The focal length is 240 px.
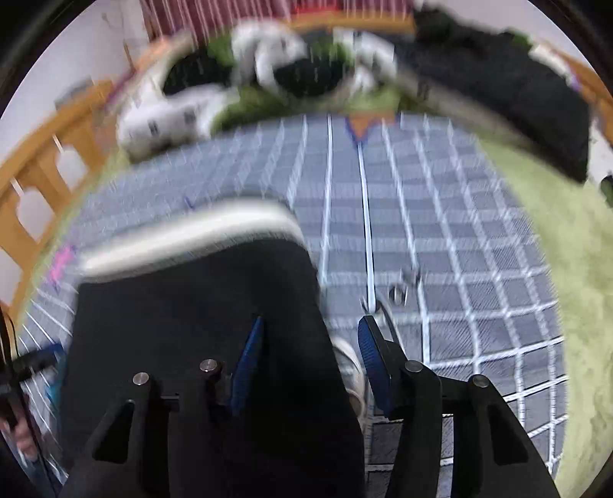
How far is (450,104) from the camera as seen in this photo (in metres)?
0.324

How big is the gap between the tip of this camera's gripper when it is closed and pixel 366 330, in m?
0.034

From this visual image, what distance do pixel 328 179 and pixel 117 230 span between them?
384 millimetres

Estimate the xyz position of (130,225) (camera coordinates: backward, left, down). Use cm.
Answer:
(-32.1, 31.4, -6.2)

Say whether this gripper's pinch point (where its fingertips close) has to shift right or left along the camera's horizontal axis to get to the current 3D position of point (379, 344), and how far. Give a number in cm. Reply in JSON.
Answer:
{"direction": "right", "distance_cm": 2.7}

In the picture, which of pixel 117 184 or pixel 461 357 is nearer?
pixel 461 357

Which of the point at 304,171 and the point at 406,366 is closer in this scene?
the point at 406,366

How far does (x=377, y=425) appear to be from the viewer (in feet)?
0.416

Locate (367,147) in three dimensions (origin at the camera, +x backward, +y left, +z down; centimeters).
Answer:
(-29.8, -8.0, -15.9)

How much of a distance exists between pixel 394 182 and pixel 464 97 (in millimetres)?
291

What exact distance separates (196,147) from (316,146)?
0.872 ft

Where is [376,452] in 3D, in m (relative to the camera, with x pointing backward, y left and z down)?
(-0.115, -0.044, 0.128)

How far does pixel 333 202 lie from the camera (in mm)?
256

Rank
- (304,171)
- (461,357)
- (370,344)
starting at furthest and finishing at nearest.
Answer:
1. (304,171)
2. (461,357)
3. (370,344)

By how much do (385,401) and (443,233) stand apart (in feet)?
0.649

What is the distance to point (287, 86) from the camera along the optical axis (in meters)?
0.348

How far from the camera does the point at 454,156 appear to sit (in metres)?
0.242

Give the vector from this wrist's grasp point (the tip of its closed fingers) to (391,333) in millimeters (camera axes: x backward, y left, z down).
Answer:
(-38, -60, 19)

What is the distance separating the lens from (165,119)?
1.189 ft

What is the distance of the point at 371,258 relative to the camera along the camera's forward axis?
21.0cm

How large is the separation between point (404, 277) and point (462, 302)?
5.7cm

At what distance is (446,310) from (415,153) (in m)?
0.209

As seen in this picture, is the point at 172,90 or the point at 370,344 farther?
the point at 172,90

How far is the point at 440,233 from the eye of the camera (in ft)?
0.699

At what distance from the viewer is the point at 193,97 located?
353mm

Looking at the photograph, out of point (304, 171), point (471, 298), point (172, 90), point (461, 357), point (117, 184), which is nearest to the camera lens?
point (461, 357)

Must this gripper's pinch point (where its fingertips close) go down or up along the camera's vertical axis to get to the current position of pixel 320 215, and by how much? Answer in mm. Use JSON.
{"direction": "up", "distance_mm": 84}
